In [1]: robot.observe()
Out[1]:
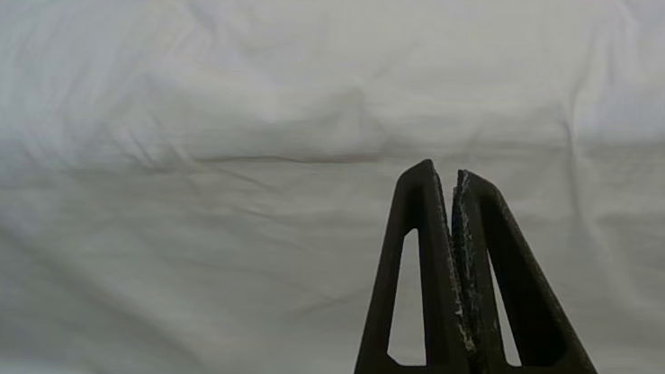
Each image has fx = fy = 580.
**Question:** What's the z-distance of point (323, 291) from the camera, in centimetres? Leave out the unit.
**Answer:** 39.9

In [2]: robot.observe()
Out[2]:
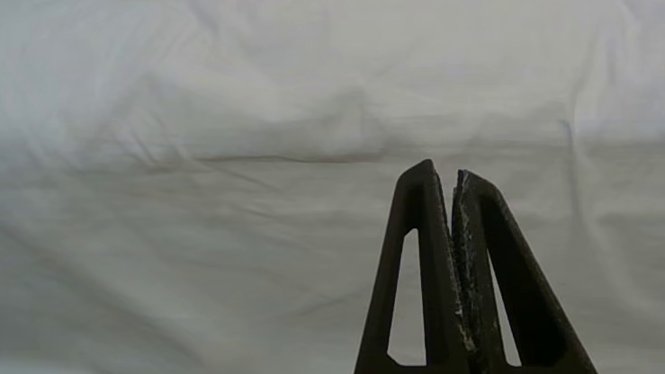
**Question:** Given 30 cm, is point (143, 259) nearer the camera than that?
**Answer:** no

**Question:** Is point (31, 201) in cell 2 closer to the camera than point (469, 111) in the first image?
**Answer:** no

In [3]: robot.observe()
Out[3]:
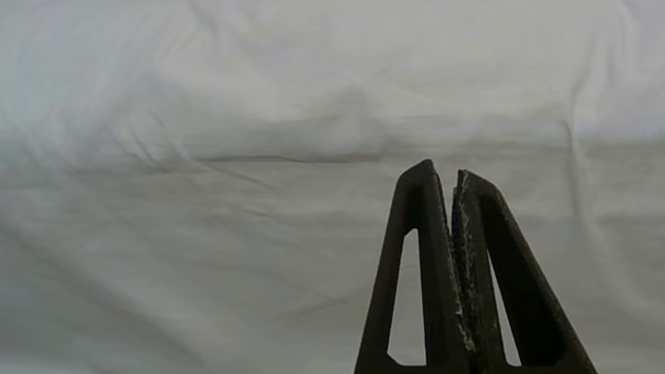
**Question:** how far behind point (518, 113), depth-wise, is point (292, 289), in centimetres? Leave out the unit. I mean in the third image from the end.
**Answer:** 7.3

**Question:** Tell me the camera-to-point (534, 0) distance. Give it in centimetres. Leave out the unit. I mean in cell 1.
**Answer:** 38.4

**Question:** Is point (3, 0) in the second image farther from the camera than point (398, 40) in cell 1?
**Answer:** yes

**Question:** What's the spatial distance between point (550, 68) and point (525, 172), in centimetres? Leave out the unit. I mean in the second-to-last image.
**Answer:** 6.4

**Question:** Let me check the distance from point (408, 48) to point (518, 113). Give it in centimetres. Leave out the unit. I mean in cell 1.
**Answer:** 7.9

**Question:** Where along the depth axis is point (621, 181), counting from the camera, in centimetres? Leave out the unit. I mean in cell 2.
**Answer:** 33.2

